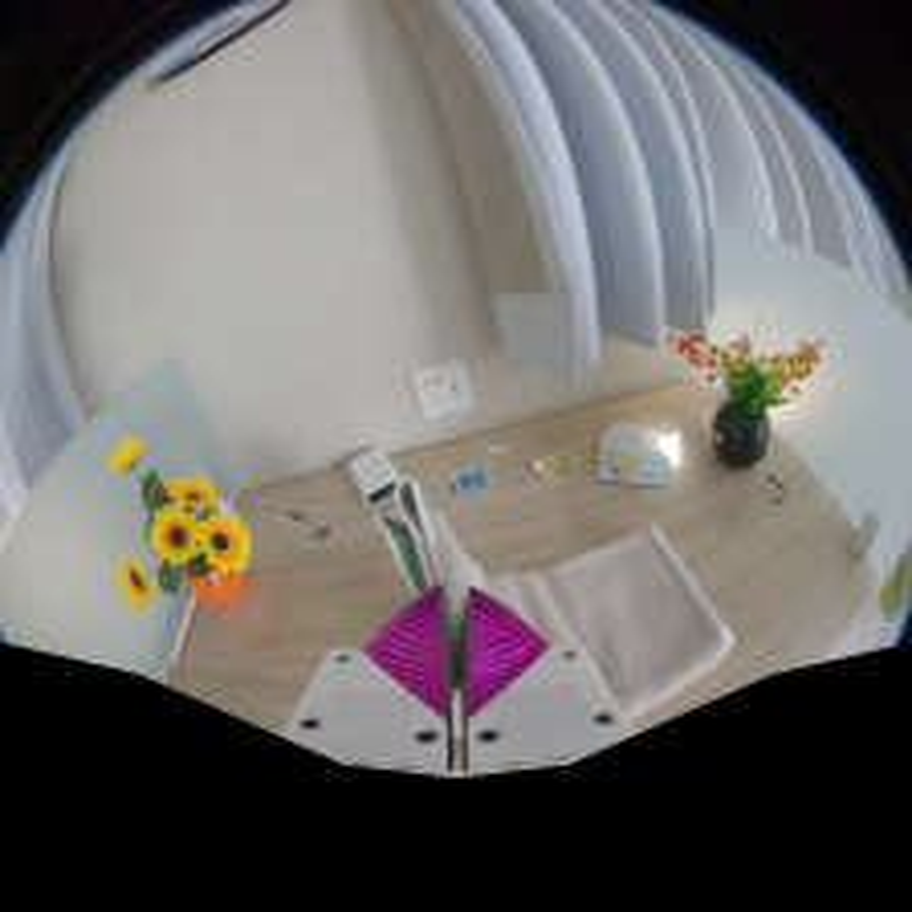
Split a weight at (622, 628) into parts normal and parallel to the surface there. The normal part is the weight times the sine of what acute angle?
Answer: 87 deg
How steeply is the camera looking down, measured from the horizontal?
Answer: 35 deg
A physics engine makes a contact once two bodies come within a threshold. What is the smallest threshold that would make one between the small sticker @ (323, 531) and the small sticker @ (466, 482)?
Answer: 18.3 cm
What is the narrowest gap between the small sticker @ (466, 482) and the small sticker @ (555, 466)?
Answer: 6.3 cm
